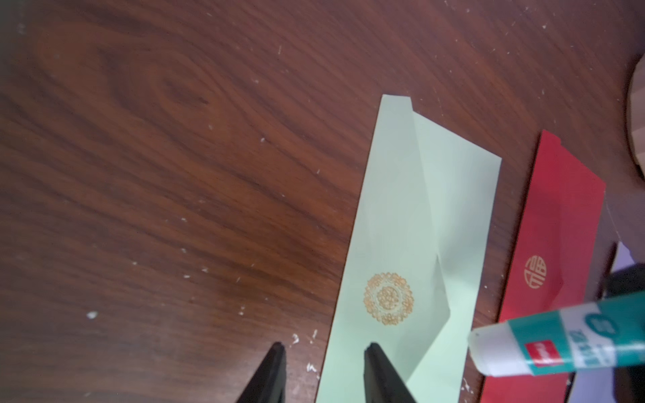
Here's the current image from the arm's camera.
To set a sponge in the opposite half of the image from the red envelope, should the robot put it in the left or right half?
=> Left
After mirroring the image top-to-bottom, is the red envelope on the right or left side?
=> Right
